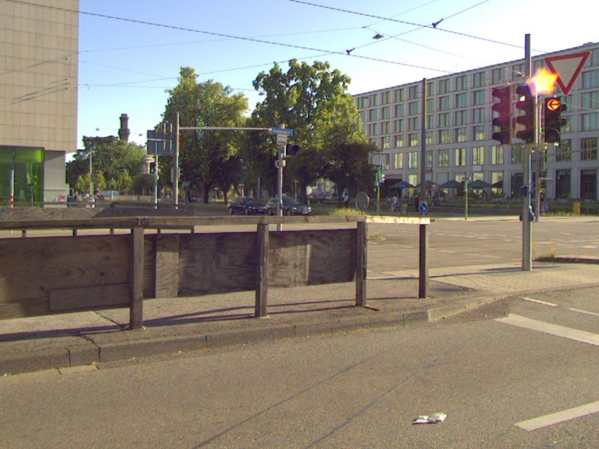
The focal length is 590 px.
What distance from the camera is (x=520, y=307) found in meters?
7.90

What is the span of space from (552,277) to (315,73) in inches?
2314

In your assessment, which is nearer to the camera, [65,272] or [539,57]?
[65,272]

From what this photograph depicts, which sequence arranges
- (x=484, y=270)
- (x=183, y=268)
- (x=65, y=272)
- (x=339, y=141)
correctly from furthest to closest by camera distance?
1. (x=339, y=141)
2. (x=484, y=270)
3. (x=183, y=268)
4. (x=65, y=272)

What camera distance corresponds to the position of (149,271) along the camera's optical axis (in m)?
5.81

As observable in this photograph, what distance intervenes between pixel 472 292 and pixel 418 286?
2.56 ft

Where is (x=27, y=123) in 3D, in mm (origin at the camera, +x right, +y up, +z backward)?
(-17277, 6161, -36231)

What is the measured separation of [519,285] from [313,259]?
4202 mm

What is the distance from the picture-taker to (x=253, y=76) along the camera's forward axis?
2633 inches

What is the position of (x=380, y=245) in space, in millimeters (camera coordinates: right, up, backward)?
(2173, -551, -16462)

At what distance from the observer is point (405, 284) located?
915 centimetres

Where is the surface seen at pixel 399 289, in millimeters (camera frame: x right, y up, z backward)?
(1389, -868, -8543)

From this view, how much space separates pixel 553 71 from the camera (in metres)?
11.2

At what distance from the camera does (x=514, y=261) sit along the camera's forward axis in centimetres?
1263

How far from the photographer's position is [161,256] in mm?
5839

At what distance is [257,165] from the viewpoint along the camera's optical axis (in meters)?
71.4

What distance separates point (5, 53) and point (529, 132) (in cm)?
3411

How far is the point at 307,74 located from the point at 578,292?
192 feet

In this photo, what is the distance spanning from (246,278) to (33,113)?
114 ft

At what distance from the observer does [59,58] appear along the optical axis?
37.1 m

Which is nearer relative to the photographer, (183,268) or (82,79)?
(183,268)

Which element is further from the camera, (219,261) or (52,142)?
(52,142)

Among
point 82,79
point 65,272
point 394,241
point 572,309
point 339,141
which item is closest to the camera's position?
point 65,272
